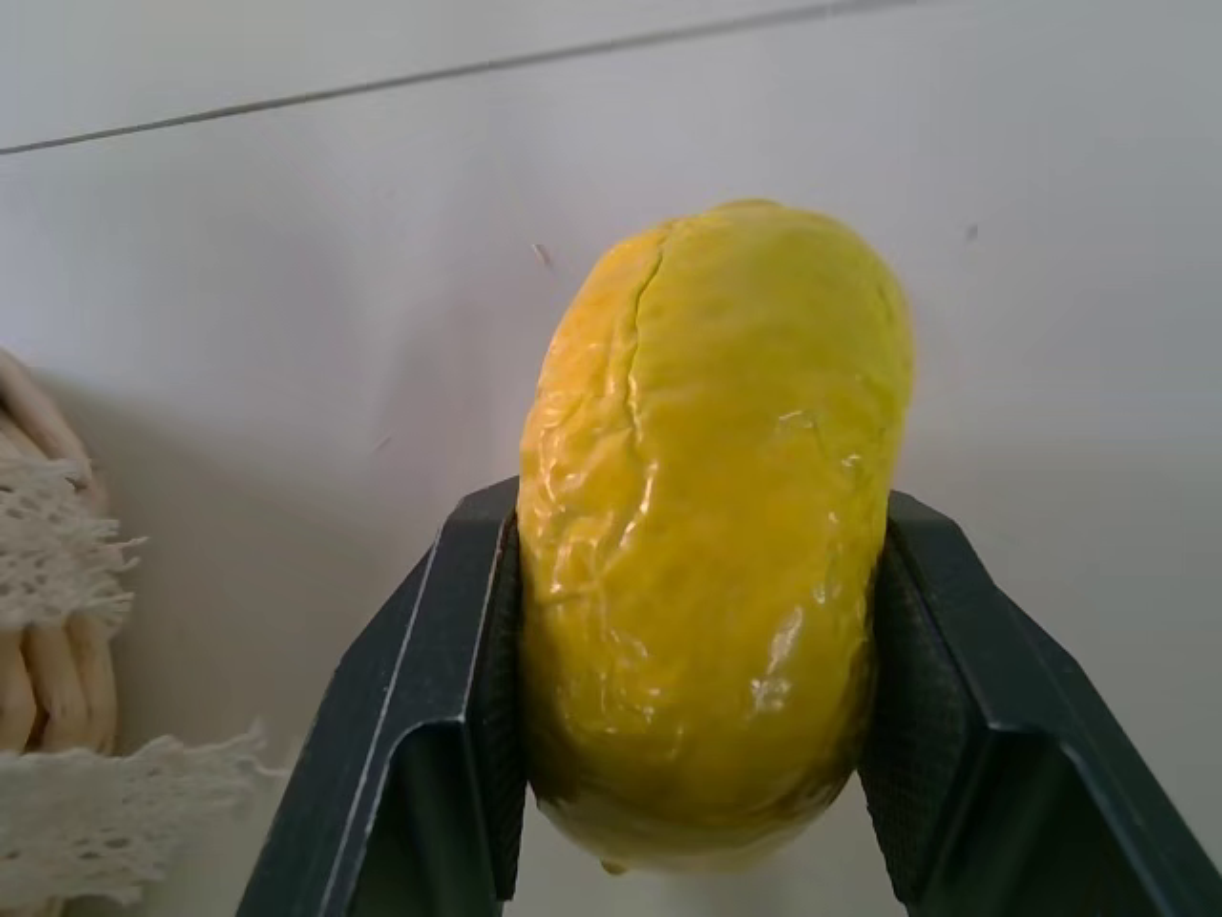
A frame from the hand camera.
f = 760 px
**Is the lemon's width under 2 in? (Y/N)**
Y

**Quick question, how long is the lemon? (in inches)**
Around 2.6 in, longest side.

**Tell me how far into the scene the lemon sits, measured from the camera. (in inches)**
Close to 2.4 in.

